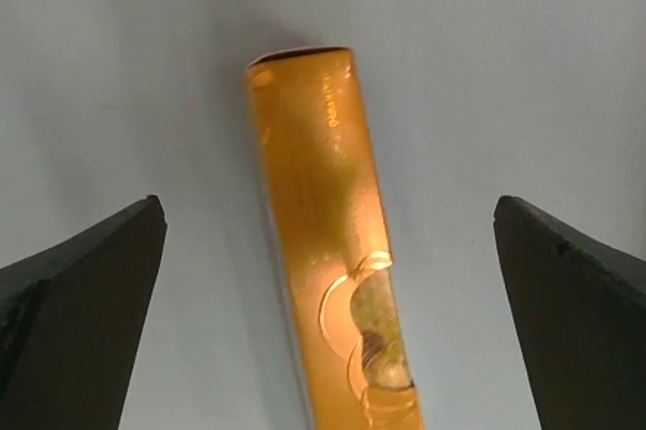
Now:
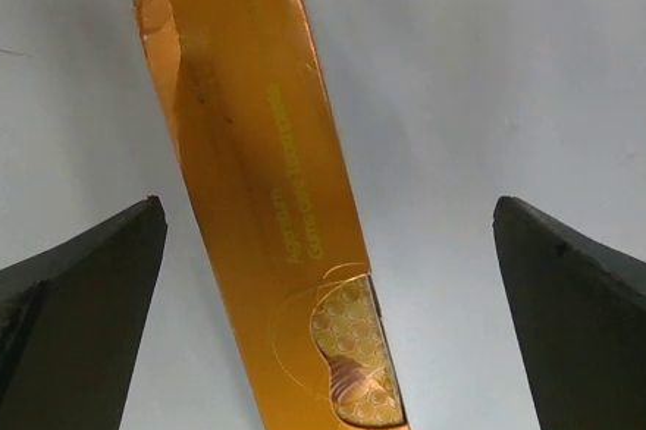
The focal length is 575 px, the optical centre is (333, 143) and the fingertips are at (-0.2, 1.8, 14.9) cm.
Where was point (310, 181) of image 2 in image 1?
[354, 193]
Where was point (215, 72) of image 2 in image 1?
[296, 117]
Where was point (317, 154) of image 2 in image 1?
[360, 174]
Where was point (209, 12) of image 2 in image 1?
[297, 79]
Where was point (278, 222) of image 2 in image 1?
[330, 223]
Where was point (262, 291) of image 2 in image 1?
[316, 278]
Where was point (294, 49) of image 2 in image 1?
[350, 106]
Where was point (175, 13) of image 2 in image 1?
[276, 78]
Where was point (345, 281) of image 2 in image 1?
[375, 269]
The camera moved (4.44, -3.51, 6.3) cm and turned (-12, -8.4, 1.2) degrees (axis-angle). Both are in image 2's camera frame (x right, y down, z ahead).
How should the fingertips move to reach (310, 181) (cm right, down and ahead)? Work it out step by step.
Same point in image 1: (354, 193)
Lens distortion: small
With the camera's turn undone = (354, 193) rotated by (12, 8.4, -1.2) degrees = (440, 70)
Disparity in x = 440 − 310 = 130 px
Pixels from centre = 440 − 333 = 107 px
Depth = (focal length × move right − pixels from centre × move ahead) / disparity = (575 × 4.44 − 107 × 6.3) / 130 = (2553 − 674.1) / 130 = 1878.9 / 130 = 14.5 cm
Right of the camera = (x − centre x) × depth / focal length = (310 − 333) × 14.5 / 575 = -0.6 cm
Down from the camera = (y − centre y) × depth / focal length = (181 − 143) × 14.5 / 575 = 1.0 cm
Offset = (right, down, depth) − fingertips = (-0.6, 1.0, 14.5) − (-0.2, 1.8, 14.9) = (-0.4, -0.8, -0.4) cm
Between the fingers? yes
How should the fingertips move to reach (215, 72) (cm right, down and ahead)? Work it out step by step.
Same point in image 1: (296, 117)
Lens distortion: small
With the camera's turn undone = (296, 117) rotated by (12, 8.4, -1.2) degrees = (379, -7)
Disparity in x = 379 − 215 = 164 px
Pixels from centre = 379 − 333 = 46 px
Depth = (focal length × move right − pixels from centre × move ahead) / disparity = (575 × 4.44 − 46 × 6.3) / 164 = (2553 − 289.8) / 164 = 2263.2 / 164 = 13.8 cm
Right of the camera = (x − centre x) × depth / focal length = (215 − 333) × 13.8 / 575 = -2.8 cm
Down from the camera = (y − centre y) × depth / focal length = (72 − 143) × 13.8 / 575 = -1.7 cm
Offset = (right, down, depth) − fingertips = (-2.8, -1.7, 13.8) − (-0.2, 1.8, 14.9) = (-2.6, -3.5, -1.1) cm
Between the fingers? no
